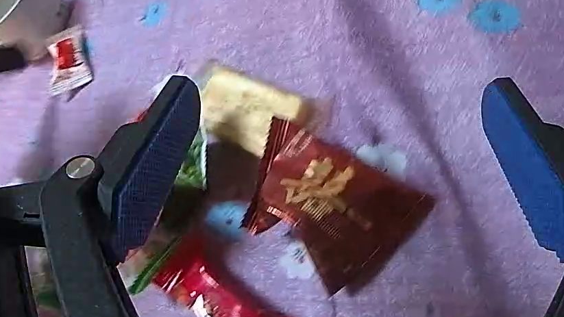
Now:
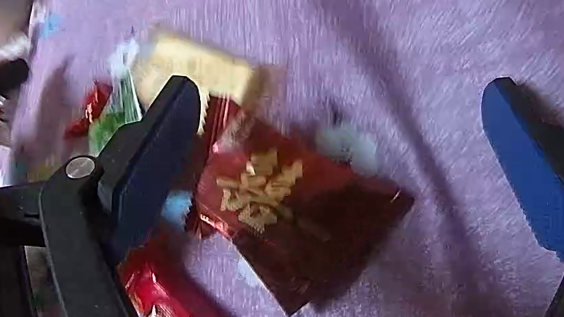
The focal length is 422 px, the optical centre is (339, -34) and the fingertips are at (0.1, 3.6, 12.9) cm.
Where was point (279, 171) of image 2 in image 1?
[334, 174]
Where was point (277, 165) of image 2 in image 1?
[332, 169]
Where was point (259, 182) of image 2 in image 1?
[317, 182]
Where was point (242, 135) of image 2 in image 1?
[301, 148]
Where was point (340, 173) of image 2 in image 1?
[379, 178]
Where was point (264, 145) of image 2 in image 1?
[319, 155]
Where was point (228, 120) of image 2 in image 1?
[288, 136]
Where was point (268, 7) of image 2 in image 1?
[317, 52]
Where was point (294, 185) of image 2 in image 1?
[346, 183]
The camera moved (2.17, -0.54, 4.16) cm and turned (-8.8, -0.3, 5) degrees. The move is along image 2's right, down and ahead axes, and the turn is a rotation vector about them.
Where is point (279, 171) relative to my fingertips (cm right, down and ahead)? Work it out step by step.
In image 1: (334, 174)
Lens distortion: significant, but it mostly cancels in the depth
With the camera's turn undone = (334, 174) rotated by (8.8, 0.3, -5) degrees = (351, 98)
Parallax in y = 98 − 171 = -73 px
Pixels from centre = 98 − (-34) = 132 px
Depth = (focal length × move down − pixels from centre × move ahead) ÷ parallax = (422 × (-0.54) − 132 × 4.16) ÷ (-73) = (-227.88 − 549.12) ÷ (-73) = -777 ÷ (-73) = 10.6 cm
Right of the camera ≈ -1.7 cm
Down from the camera ≈ 5.7 cm
From the fingertips = (right, down, depth) − fingertips = (-1.7, 5.7, 10.6) − (0.1, 3.6, 12.9) = (-1.8, 2.1, -2.3) cm
Between the fingers? maybe
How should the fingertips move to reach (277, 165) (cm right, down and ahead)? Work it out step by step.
In image 1: (332, 169)
Lens distortion: too large to triangulate
Depth ≈ 11.4 cm
Right of the camera ≈ -1.9 cm
Down from the camera ≈ 5.9 cm
From the fingertips = (right, down, depth) − fingertips = (-1.9, 5.9, 11.4) − (0.1, 3.6, 12.9) = (-2.0, 2.3, -1.5) cm
Between the fingers? maybe
